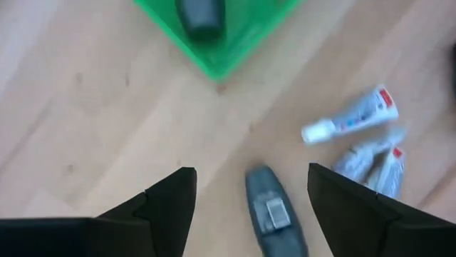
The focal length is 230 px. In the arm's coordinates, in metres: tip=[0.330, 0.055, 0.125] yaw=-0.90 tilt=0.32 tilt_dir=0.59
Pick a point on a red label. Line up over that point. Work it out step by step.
Red label: pixel (383, 93)
Spot straight below the gripper: (236, 145)
Offset right in the picture ≈ 0.148 m
Offset up in the picture ≈ 0.053 m
Picture right, in the arm's axes = (cos(yaw), sin(yaw)) = (cos(-0.90), sin(-0.90)) = (0.622, -0.783)
Picture up, in the arm's axes = (-sin(yaw), cos(yaw)) = (0.783, 0.622)
Move = offset right · picture right + offset up · picture up = 0.148 · (0.622, -0.783) + 0.053 · (0.783, 0.622) = (0.134, -0.083) m
Goal = tip + move = (0.330, 0.055) + (0.134, -0.083) = (0.464, -0.028) m
Distance to move = √(0.134² + (-0.083)²) = 0.158 m
Already lined up (within 0.02 m)? 0.158 ≥ 0.02, so no
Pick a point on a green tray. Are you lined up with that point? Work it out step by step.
Green tray: pixel (255, 16)
Spot straight below the gripper: (236, 145)
Offset right in the picture ≈ 0.020 m
Offset up in the picture ≈ 0.131 m
Picture right, in the arm's axes = (cos(yaw), sin(yaw)) = (cos(-0.90), sin(-0.90)) = (0.622, -0.783)
Picture up, in the arm's axes = (-sin(yaw), cos(yaw)) = (0.783, 0.622)
Move = offset right · picture right + offset up · picture up = 0.020 · (0.622, -0.783) + 0.131 · (0.783, 0.622) = (0.115, 0.066) m
Goal = tip + move = (0.330, 0.055) + (0.115, 0.066) = (0.445, 0.121) m
Distance to move = √(0.115² + 0.066²) = 0.133 m
Lined up (within 0.02 m)? 0.133 ≥ 0.02, so no
